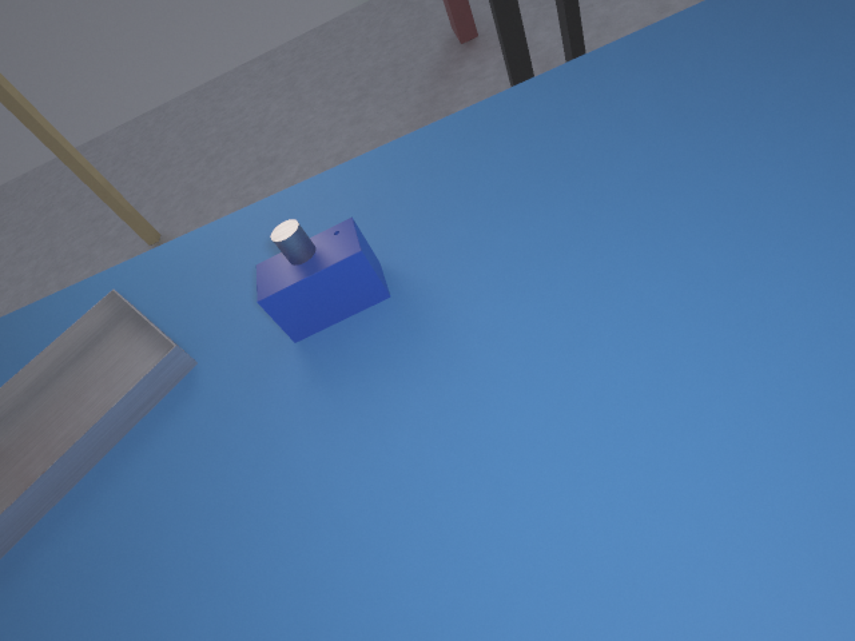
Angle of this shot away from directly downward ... 45 degrees
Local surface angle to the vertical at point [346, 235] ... 90 degrees
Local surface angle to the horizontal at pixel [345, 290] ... 90 degrees
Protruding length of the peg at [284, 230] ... 27 mm
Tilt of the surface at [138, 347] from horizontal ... 0 degrees
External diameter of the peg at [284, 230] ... 25 mm
